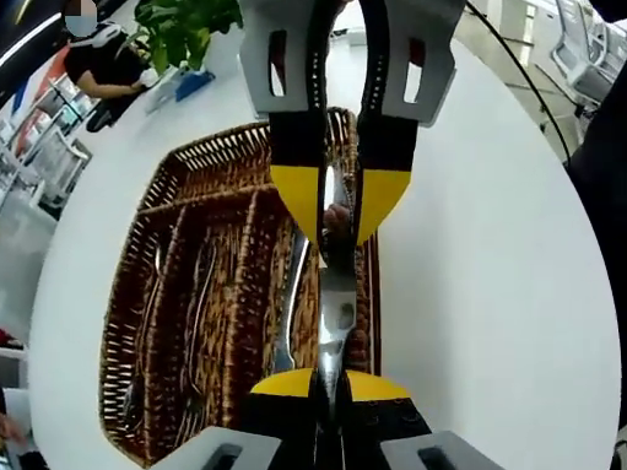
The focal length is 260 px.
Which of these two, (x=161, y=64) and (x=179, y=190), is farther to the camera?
(x=161, y=64)

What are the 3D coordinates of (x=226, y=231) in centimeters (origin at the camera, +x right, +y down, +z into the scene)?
(-8.9, -0.4, 25.5)

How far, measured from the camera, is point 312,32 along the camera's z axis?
0.073 metres

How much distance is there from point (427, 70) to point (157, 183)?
1.045ft

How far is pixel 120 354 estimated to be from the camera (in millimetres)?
198

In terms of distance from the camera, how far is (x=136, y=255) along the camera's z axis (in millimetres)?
246

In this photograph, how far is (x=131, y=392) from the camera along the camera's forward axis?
188mm

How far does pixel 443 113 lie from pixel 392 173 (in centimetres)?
25.1

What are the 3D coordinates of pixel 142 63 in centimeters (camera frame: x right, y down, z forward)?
(-77.1, -76.1, 76.9)

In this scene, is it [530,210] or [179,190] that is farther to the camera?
[179,190]

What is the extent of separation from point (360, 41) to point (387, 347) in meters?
0.563

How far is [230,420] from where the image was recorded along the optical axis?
131 millimetres

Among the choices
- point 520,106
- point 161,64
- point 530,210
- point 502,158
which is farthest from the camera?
point 161,64

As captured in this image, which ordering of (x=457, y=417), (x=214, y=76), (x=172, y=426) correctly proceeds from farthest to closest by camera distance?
(x=214, y=76), (x=172, y=426), (x=457, y=417)

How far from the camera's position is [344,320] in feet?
0.376

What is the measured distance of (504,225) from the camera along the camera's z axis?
0.187 meters

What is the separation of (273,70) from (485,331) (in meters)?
0.210

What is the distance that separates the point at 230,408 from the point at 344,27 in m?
0.788

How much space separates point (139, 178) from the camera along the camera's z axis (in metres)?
0.407

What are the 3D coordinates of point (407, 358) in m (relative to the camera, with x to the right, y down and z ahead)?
(0.067, 0.090, 0.163)

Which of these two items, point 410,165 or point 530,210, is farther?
point 530,210

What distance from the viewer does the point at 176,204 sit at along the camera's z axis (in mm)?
237

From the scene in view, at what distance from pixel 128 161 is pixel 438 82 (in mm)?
636
